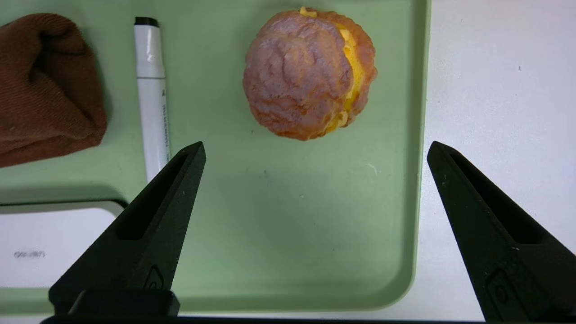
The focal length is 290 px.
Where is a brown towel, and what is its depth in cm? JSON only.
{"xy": [52, 115], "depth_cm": 15.7}
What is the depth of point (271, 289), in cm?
24.1
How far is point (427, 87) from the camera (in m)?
0.194
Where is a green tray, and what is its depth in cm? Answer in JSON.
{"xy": [300, 242], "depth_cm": 22.7}
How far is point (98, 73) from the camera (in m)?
0.201
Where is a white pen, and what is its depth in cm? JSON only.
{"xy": [150, 78], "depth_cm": 18.9}
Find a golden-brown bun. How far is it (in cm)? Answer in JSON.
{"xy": [299, 75], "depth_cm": 13.8}
